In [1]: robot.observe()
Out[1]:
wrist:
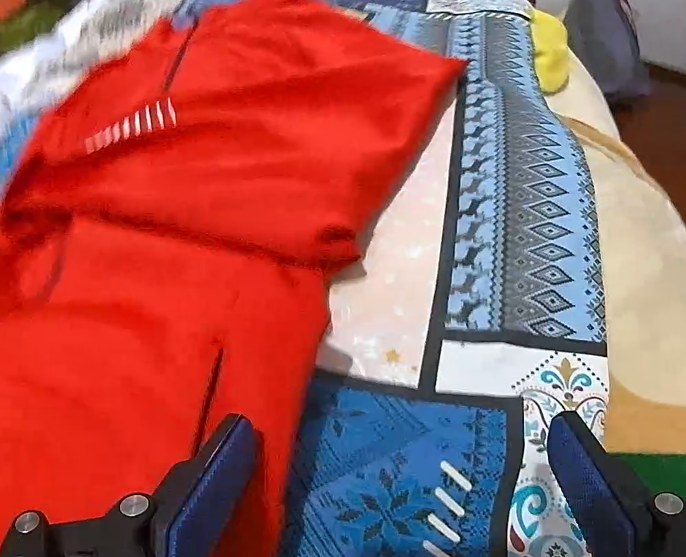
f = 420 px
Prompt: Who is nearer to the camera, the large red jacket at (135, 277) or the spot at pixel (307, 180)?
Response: In the comparison between the large red jacket at (135, 277) and the spot at pixel (307, 180), the closer to the camera is the large red jacket at (135, 277).

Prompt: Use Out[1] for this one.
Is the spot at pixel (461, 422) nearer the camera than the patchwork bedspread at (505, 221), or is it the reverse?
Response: Of the two, the spot at pixel (461, 422) and the patchwork bedspread at (505, 221), the one nearest the camera is the spot at pixel (461, 422).

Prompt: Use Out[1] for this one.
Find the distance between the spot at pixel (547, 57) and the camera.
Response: The camera is separated from the spot at pixel (547, 57) by 0.374 m.

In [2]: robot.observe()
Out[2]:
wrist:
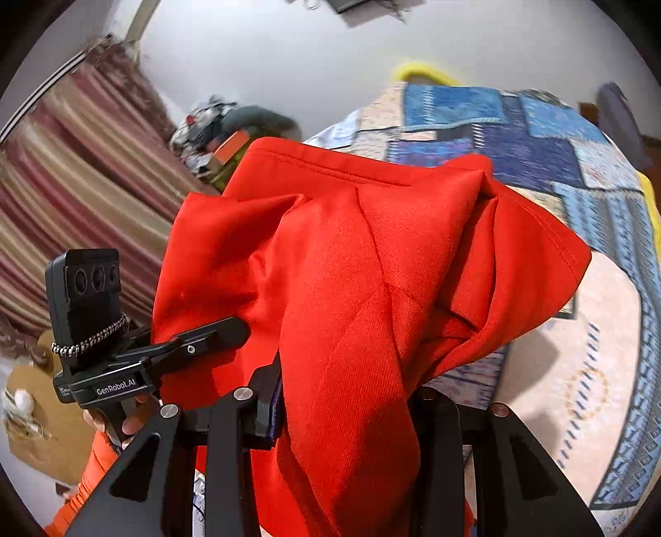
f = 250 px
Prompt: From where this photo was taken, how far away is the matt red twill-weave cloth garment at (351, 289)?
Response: The matt red twill-weave cloth garment at (351, 289) has a depth from the camera of 0.079 m.

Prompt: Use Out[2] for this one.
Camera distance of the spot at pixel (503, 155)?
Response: The camera sees the spot at pixel (503, 155) at a depth of 0.315 m.

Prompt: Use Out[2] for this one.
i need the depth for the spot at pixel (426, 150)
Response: The estimated depth of the spot at pixel (426, 150) from the camera is 0.487 m.

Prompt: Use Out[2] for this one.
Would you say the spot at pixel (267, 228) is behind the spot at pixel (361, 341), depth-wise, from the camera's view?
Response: Yes.

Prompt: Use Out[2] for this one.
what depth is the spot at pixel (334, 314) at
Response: The distance between the lens and the spot at pixel (334, 314) is 0.077 m.

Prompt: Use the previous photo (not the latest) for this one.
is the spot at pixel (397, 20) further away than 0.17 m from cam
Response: Yes.

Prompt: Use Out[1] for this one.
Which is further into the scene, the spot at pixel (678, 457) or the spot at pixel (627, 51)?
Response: Of the pair the spot at pixel (678, 457) and the spot at pixel (627, 51), the one farther out is the spot at pixel (627, 51).

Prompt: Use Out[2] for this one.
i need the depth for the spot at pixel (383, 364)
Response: The spot at pixel (383, 364) is at a depth of 0.065 m.

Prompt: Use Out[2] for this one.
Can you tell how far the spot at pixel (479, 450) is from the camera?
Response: The spot at pixel (479, 450) sits 0.059 m from the camera.

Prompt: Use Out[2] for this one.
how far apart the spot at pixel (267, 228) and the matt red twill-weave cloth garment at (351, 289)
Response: Taking depth into account, the spot at pixel (267, 228) and the matt red twill-weave cloth garment at (351, 289) are 0.095 m apart.

